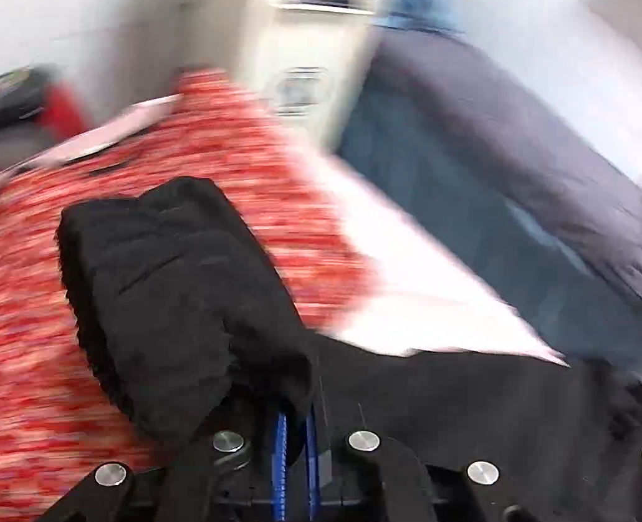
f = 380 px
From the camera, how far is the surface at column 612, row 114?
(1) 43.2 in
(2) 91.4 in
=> (1) 43.2 in
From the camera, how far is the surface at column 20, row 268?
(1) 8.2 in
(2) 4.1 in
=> (1) 8.2 in
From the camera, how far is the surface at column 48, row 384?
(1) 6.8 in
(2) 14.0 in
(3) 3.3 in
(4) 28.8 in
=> (1) 6.8 in
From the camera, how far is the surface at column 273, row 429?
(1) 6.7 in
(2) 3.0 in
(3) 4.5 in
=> (2) 3.0 in
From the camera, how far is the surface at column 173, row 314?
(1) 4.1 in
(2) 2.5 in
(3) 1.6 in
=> (1) 4.1 in
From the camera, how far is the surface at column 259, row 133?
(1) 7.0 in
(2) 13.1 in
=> (2) 13.1 in
